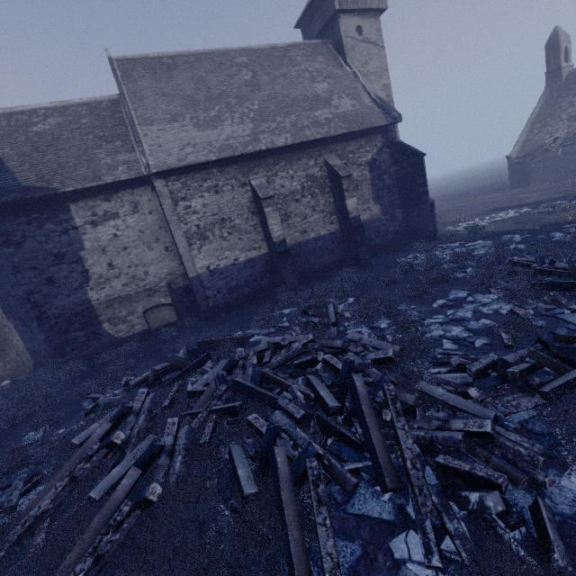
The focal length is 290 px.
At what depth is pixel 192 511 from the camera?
3.95 meters

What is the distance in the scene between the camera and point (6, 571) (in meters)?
3.88

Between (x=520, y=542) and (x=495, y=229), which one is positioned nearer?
(x=520, y=542)

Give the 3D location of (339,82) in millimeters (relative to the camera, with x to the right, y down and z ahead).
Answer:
(3004, -11938, 16719)

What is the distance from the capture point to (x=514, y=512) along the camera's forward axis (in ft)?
10.0

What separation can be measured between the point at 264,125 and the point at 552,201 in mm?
18465

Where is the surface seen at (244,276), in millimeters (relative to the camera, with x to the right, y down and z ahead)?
(-2161, -557, 14258)

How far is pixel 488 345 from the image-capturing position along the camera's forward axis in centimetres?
611

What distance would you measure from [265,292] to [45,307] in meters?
9.38

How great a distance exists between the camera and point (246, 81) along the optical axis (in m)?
15.3

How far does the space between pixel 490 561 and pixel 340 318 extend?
6.90m

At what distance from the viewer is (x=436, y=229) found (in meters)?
16.8

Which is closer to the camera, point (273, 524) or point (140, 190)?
point (273, 524)

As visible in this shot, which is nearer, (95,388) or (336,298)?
(95,388)

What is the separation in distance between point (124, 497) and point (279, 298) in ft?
34.6

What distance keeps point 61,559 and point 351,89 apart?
20.9 m

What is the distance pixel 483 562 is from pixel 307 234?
13.7 meters

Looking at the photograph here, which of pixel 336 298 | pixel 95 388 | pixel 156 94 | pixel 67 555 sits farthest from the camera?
pixel 156 94

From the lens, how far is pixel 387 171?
16.6m

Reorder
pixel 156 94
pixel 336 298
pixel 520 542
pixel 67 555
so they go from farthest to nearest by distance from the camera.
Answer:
1. pixel 156 94
2. pixel 336 298
3. pixel 67 555
4. pixel 520 542

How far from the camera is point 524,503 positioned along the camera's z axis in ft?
10.4

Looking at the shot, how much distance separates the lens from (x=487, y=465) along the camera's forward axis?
356 centimetres

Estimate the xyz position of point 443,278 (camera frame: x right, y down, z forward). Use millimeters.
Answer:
(5471, -333, 10148)
